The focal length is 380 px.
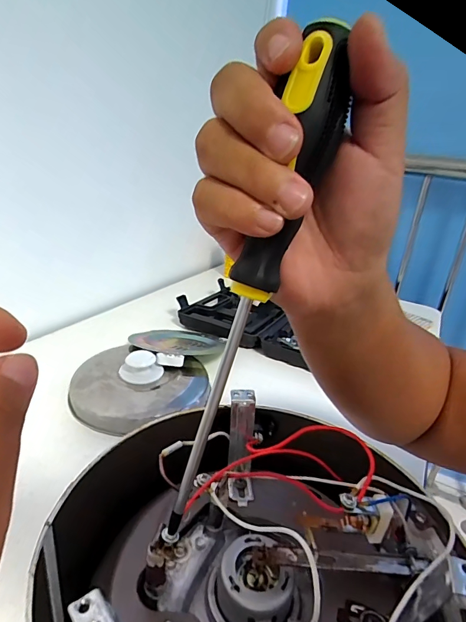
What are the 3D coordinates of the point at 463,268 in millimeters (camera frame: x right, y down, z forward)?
(657, -120, 1096)

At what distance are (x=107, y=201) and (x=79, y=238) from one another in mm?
120

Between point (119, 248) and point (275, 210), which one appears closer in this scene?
point (275, 210)

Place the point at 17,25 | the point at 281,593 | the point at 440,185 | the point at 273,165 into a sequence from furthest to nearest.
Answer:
the point at 440,185, the point at 17,25, the point at 281,593, the point at 273,165

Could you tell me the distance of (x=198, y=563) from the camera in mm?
217

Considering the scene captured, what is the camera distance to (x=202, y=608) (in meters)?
0.208

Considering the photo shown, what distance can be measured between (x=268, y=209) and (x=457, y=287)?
117.7 centimetres

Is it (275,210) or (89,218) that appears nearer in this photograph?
(275,210)

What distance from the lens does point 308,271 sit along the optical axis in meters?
0.166

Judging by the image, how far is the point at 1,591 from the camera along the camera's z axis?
28.4cm

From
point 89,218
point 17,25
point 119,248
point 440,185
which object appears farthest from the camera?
point 440,185

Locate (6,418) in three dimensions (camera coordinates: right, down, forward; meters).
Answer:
(-0.065, 0.031, 0.109)

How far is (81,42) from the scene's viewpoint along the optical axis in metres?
0.378

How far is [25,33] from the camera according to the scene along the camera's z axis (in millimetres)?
398

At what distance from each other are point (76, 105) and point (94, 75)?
69 mm

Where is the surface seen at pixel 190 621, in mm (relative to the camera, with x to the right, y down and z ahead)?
(-20, 150, 186)

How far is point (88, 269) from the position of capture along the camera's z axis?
779mm

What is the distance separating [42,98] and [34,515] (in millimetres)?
468

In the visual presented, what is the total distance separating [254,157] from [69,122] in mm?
464

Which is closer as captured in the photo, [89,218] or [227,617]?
[227,617]

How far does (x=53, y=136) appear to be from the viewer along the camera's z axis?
525 mm

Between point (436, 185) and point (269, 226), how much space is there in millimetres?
1059

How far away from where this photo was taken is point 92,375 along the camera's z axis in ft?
1.676
